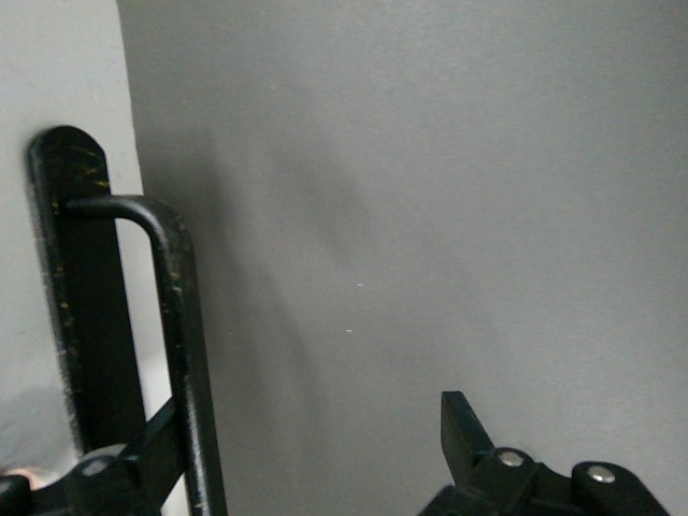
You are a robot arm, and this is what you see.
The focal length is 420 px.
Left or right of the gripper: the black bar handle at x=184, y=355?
left

